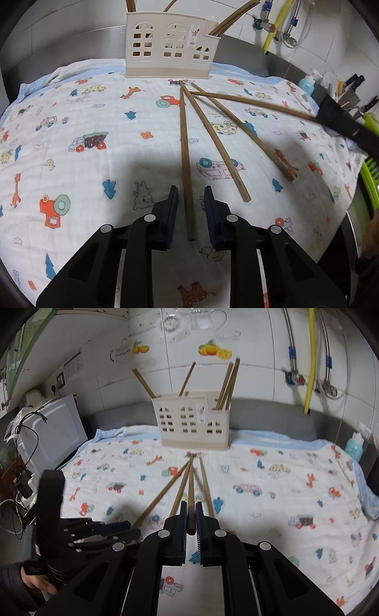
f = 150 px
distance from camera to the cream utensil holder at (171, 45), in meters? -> 0.221
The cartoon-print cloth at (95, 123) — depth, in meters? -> 0.159
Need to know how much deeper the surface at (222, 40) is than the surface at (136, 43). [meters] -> 0.129
